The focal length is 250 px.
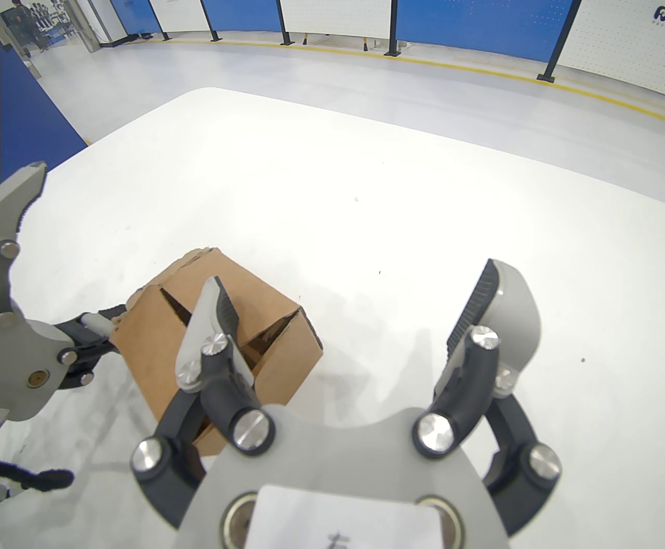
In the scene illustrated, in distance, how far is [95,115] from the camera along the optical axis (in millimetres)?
2248

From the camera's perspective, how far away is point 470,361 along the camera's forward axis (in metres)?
0.074

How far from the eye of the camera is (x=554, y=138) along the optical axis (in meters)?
1.590

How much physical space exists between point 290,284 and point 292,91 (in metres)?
2.572

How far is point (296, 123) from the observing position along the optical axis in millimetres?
416

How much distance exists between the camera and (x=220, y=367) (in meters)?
0.076

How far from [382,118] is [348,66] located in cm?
119.7

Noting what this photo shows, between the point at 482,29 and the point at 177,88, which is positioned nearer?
the point at 482,29

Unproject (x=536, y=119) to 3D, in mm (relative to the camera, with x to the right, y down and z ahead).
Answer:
(1373, -1044, 1729)

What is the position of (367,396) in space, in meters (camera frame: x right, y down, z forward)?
(0.018, 0.096, 0.179)

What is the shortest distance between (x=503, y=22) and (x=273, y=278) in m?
3.097

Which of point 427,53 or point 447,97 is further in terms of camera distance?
point 427,53

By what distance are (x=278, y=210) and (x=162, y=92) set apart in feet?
10.783

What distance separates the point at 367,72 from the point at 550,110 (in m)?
1.617

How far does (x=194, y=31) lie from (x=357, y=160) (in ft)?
18.745

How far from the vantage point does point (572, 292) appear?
0.724 ft

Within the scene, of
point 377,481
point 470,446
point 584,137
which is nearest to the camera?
point 377,481

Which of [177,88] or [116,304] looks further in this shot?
[177,88]

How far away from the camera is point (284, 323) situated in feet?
0.429

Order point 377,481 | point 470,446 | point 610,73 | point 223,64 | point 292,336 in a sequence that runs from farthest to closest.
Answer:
point 223,64, point 610,73, point 470,446, point 292,336, point 377,481

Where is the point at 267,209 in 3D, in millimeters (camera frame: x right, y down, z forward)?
(-90, -66, 295)

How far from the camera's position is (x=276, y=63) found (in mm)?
2693

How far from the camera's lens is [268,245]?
26.4cm
